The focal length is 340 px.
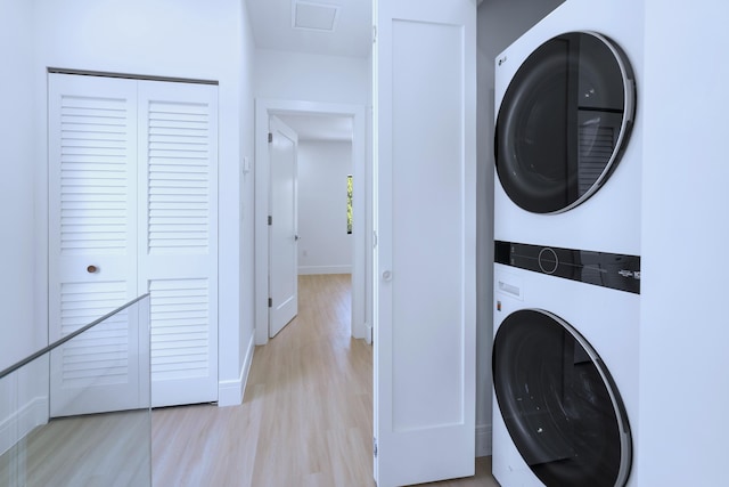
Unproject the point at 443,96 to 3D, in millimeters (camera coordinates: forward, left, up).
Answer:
(1424, -334, 620)

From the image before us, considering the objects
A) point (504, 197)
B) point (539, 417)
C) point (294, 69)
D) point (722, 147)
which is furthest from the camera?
point (294, 69)

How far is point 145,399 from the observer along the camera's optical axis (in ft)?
4.12

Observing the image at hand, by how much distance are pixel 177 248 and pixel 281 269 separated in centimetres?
146

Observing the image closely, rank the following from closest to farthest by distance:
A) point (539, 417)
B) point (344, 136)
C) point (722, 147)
point (722, 147), point (539, 417), point (344, 136)

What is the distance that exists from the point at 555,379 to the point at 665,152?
749mm

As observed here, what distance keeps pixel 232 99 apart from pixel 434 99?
1291 millimetres

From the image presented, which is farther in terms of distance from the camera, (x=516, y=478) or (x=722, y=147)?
(x=516, y=478)

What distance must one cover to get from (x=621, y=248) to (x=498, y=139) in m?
0.67

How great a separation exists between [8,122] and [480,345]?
2545 mm

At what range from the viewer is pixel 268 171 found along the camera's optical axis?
3.12 metres

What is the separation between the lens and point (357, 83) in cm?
313

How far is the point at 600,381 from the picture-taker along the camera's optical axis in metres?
0.90

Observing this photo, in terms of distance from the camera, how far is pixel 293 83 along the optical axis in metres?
3.01

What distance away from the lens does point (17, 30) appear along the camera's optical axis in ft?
5.68

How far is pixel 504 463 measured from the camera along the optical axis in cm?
135

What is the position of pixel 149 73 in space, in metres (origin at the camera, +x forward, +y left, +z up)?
(1.94, 1.24, 0.98)

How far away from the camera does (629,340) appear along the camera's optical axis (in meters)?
0.84

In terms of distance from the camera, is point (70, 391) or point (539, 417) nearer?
point (70, 391)

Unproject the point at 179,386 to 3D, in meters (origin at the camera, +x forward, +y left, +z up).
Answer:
(2.03, 1.11, -0.86)

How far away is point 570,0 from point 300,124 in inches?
194

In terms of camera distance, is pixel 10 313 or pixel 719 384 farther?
pixel 10 313

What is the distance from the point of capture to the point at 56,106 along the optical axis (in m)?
1.88
